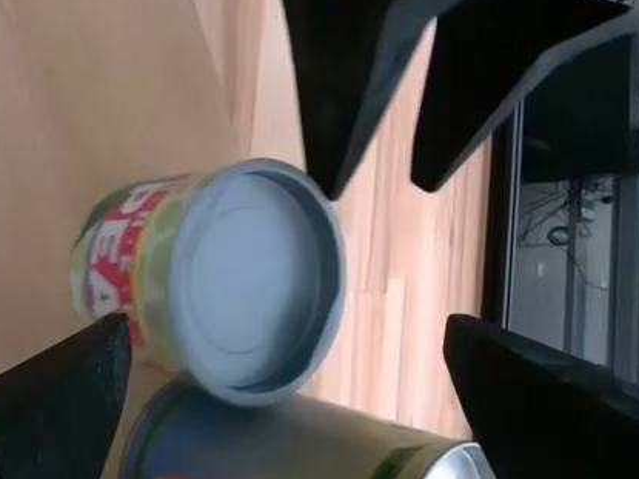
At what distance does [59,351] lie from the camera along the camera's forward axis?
79 mm

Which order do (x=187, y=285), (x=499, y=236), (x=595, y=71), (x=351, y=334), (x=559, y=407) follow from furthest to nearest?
(x=595, y=71) > (x=499, y=236) > (x=351, y=334) > (x=187, y=285) > (x=559, y=407)

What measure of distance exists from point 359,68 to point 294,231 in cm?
4.8

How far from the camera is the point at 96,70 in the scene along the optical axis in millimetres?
151

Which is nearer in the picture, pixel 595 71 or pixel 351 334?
pixel 351 334

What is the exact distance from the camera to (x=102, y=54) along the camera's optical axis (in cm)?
15.3

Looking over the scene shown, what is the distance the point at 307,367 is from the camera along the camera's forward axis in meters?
0.14

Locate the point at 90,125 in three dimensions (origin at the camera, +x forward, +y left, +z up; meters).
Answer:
(0.149, 0.072, 0.036)

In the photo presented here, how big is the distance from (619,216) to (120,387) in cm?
271.5

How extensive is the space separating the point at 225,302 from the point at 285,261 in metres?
0.03

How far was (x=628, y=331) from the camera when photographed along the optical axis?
2.42 m

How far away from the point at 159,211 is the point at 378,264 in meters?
0.24

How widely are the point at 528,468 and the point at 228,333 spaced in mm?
70

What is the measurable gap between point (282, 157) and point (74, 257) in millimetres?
152

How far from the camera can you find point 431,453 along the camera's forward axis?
0.12 m

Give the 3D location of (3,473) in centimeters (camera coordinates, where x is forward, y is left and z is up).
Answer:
(5.4, 3.7, -2.8)

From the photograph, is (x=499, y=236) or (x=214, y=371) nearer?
(x=214, y=371)

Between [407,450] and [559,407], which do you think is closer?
[559,407]

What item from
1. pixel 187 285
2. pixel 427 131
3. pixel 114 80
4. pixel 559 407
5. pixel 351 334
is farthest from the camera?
pixel 351 334

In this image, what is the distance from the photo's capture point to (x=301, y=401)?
144 mm

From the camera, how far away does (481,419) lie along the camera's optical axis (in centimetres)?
10.1

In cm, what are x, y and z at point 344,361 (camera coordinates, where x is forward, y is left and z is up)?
(32.2, -1.5, -7.7)

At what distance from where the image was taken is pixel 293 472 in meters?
0.12
